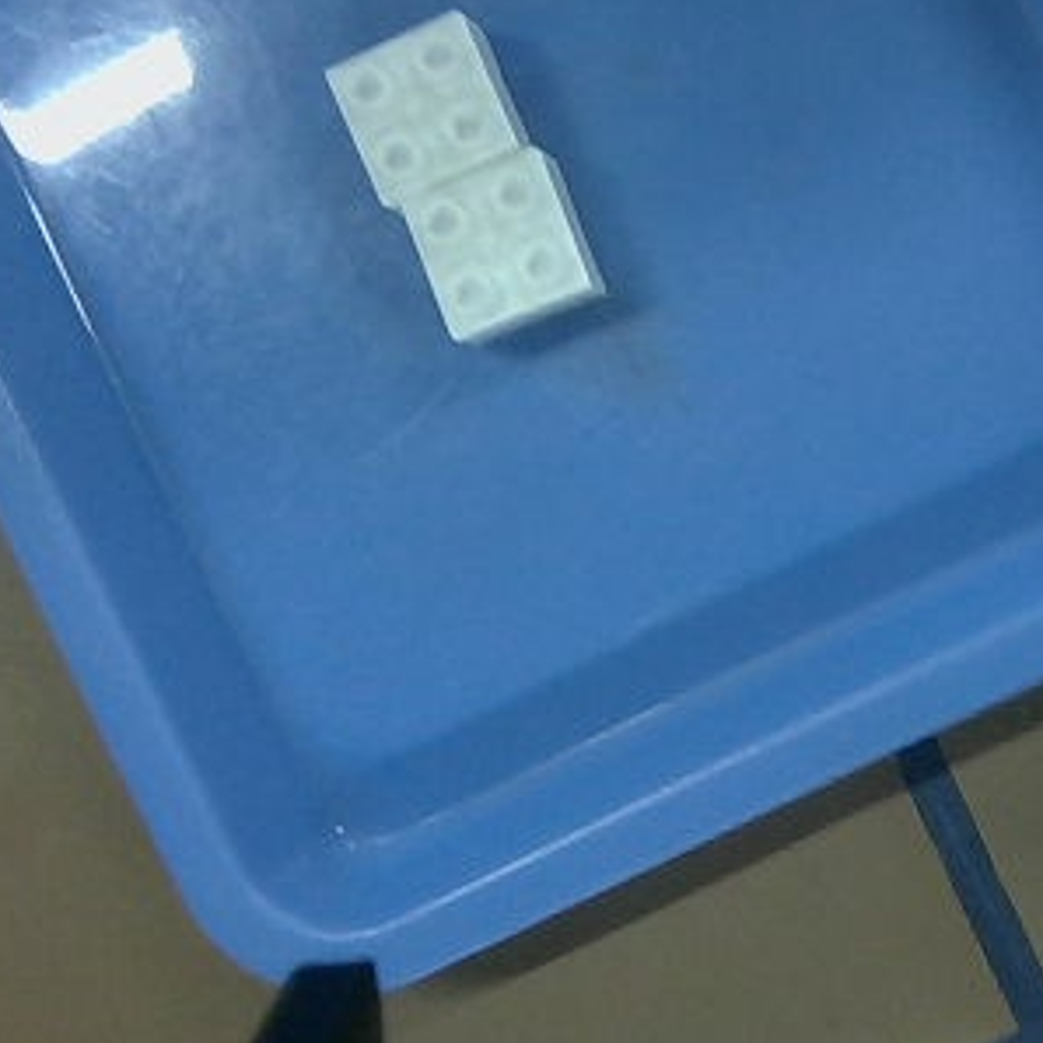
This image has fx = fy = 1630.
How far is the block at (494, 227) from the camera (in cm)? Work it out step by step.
Actual size ~ 3.4 cm
Edges: (473, 169), (530, 320)
Size in pixels = sqrt((530 - 473)**2 + (320 - 169)**2) = 161 px
Distance from the camera = focal length * actual size / size in pixels = 1630 * 3.4 / 161 = 34.4 cm
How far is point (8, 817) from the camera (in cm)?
37.4
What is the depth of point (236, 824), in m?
0.344
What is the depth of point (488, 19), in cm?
36.2
